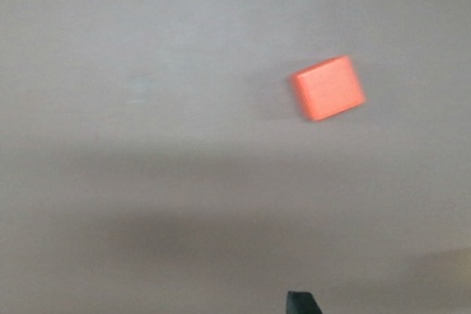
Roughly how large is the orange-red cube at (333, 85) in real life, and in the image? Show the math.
Actual size ≈ 5.9 cm
Endpoints: (299, 99), (357, 77)
Apparent size = √((357 − 299)² + (99 − 77)²) = 62 px
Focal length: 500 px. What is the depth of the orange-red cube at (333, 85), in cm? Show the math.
Depth = focal length × actual size ÷ apparent size = 500 × 5.9 ÷ 62 = 47.6 cm
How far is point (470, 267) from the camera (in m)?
0.529
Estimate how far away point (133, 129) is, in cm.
53.7
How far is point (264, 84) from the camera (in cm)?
52.7
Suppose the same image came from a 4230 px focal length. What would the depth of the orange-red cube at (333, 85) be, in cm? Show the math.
Depth = focal length × actual size ÷ apparent size = 4230 × 5.9 ÷ 62 = 402.5 cm
